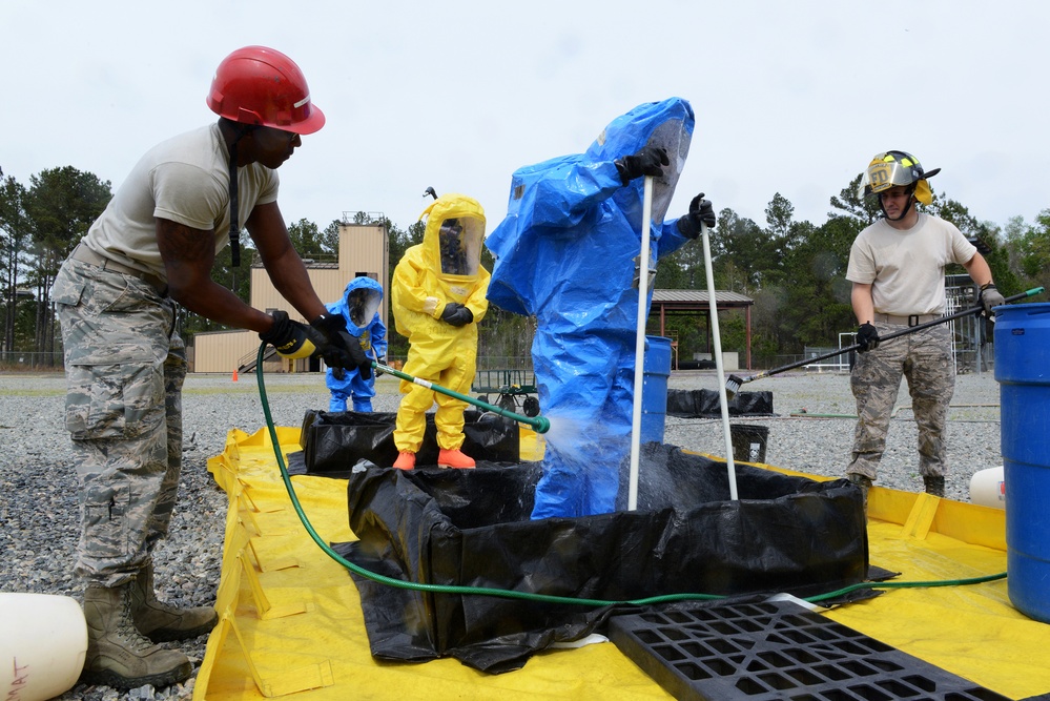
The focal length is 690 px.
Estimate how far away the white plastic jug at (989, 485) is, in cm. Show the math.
Edges: (1002, 465), (1002, 509)
True span ≈ 21.9 cm
Span in pixels = 509 - 465 = 44 px
Depth = focal length · true span / span in pixels = 690 · 21.9 / 44 = 343.4 cm
